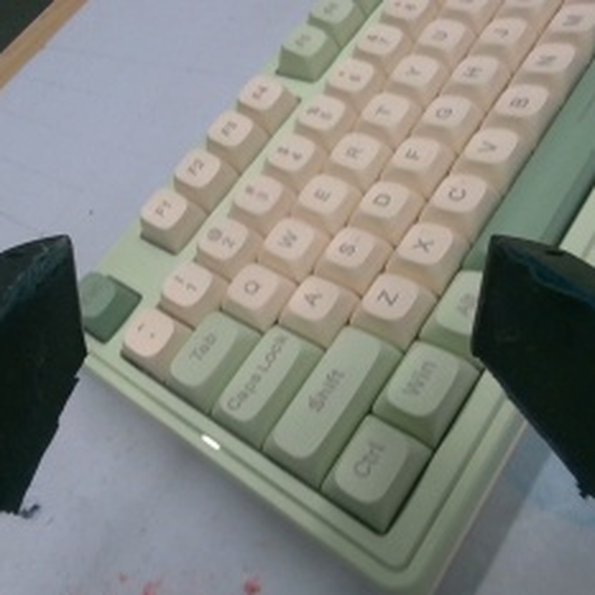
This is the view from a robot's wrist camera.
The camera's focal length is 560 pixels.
In camera coordinates, the green space bar has a depth of 0.147 m.
In reality, the Ctrl key near (379, 466) is 0.017 m wide.
Between the keyboard and the Ctrl key near (379, 466), the nearer to the camera turns out to be the Ctrl key.
